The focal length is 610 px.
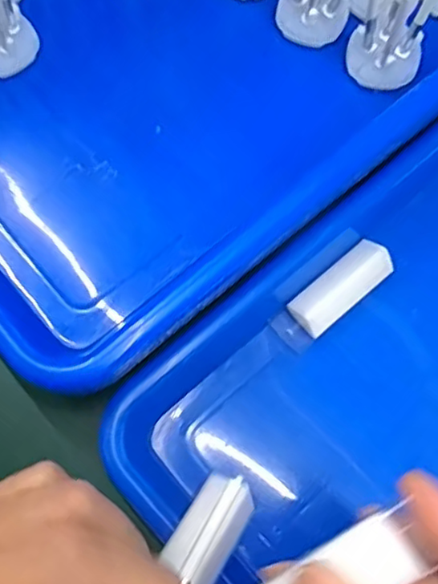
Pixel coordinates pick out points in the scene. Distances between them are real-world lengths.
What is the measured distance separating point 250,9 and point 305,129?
7.5cm

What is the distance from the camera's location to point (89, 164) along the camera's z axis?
0.30 meters

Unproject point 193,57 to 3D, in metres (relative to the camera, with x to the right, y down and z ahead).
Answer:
(-0.015, -0.124, 0.331)

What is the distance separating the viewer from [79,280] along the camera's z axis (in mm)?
285

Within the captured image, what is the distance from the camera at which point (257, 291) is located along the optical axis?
0.951 feet

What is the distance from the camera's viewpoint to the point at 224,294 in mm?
287

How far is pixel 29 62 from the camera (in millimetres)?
319

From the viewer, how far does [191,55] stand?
0.33 m

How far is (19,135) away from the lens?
30.7cm

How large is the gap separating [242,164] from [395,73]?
0.09 m

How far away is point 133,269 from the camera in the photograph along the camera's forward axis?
289 mm

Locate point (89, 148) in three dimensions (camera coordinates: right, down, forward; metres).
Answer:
(-0.066, -0.072, 0.307)

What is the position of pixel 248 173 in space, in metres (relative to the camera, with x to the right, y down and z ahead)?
(0.014, -0.059, 0.311)

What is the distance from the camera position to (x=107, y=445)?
0.862 feet

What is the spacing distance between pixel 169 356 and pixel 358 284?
0.10 metres
